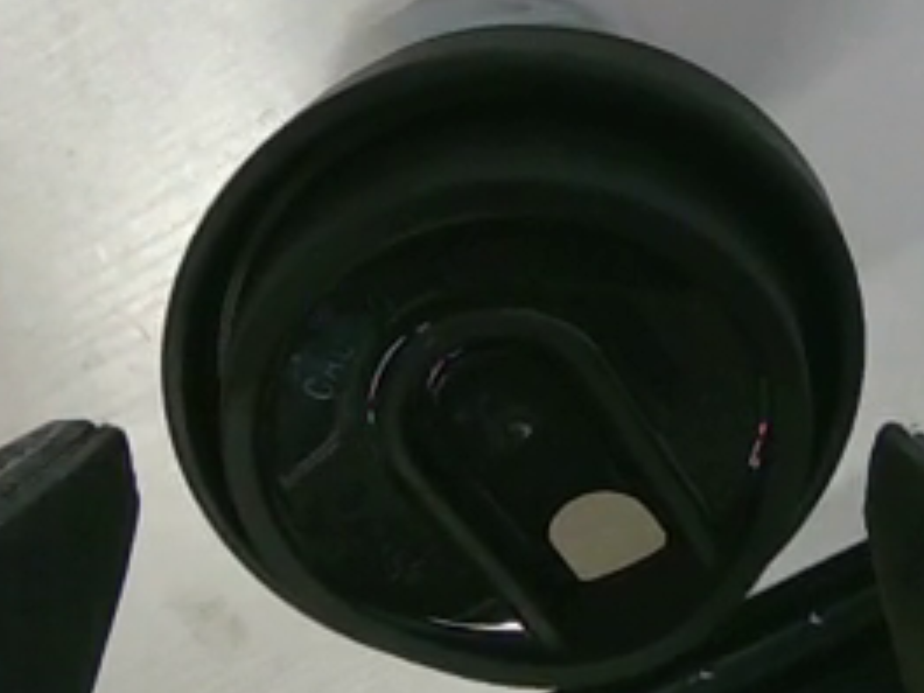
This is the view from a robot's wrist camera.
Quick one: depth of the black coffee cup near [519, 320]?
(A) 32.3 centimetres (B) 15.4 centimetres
B

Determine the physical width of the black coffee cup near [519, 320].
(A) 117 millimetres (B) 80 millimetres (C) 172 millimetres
B

